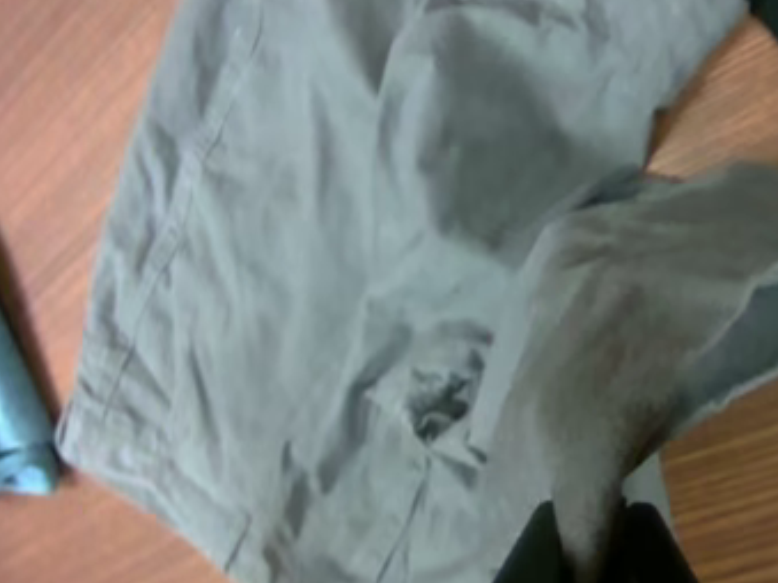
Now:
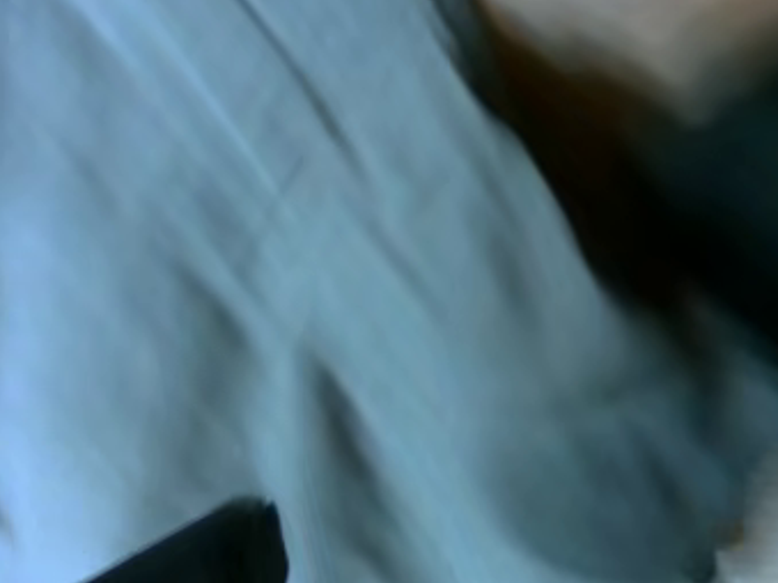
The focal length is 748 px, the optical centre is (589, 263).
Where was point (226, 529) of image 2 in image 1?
on the gripper
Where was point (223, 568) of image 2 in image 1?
on the gripper
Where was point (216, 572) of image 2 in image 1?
on the gripper
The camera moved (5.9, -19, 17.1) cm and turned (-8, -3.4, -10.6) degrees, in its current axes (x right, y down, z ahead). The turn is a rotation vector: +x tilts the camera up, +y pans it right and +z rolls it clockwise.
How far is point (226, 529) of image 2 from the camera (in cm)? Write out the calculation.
Match in image 1: it moves with the camera, so can't triangulate
Estimated depth ≈ 8.2 cm
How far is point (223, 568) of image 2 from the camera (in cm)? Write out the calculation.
Match in image 1: it moves with the camera, so can't triangulate
Estimated depth ≈ 8.1 cm
